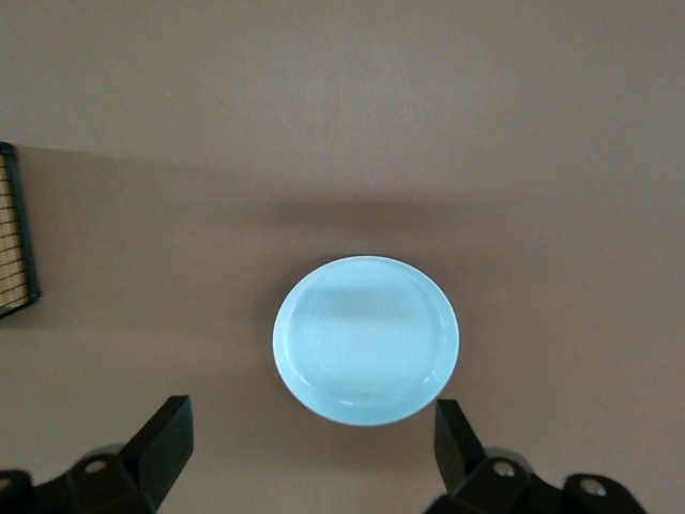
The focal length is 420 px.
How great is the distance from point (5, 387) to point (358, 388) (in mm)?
393

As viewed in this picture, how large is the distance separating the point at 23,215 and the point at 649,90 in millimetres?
596

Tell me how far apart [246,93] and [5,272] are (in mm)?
294

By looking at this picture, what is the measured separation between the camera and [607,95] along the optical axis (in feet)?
1.19

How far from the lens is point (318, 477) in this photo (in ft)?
1.58

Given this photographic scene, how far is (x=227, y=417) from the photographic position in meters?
0.46

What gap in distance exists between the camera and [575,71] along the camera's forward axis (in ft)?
1.18

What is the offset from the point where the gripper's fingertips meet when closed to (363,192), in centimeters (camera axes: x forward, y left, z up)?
(22.9, -2.8, 12.3)

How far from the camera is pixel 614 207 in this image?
0.39 m

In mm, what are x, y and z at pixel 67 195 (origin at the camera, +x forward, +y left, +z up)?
(400, 270, 62)

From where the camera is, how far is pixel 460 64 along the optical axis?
0.36m

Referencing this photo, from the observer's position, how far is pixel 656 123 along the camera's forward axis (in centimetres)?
36.9

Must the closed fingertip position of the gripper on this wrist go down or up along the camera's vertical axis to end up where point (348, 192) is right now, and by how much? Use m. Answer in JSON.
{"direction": "up", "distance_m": 0.123}

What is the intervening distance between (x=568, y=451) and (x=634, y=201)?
0.924 feet

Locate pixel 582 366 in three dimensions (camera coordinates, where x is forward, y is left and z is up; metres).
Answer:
(0.434, -0.251, -0.114)

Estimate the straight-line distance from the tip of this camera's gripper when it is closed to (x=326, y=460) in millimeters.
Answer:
356

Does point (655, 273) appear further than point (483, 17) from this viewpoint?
Yes

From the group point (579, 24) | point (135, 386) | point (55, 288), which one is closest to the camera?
point (579, 24)

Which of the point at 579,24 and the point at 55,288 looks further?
the point at 55,288

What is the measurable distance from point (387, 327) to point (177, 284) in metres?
0.22

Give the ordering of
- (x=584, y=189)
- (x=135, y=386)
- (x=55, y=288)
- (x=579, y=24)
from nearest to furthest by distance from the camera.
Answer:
1. (x=579, y=24)
2. (x=584, y=189)
3. (x=55, y=288)
4. (x=135, y=386)

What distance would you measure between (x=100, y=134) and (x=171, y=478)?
35.9 cm

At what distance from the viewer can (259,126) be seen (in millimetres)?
379

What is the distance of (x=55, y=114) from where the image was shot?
1.246ft

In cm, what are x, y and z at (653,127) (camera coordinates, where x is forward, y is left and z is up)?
(37.0, -27.8, 11.8)

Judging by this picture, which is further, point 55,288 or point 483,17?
point 55,288

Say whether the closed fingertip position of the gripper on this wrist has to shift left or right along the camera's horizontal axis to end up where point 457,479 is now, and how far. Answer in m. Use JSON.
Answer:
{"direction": "right", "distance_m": 0.043}
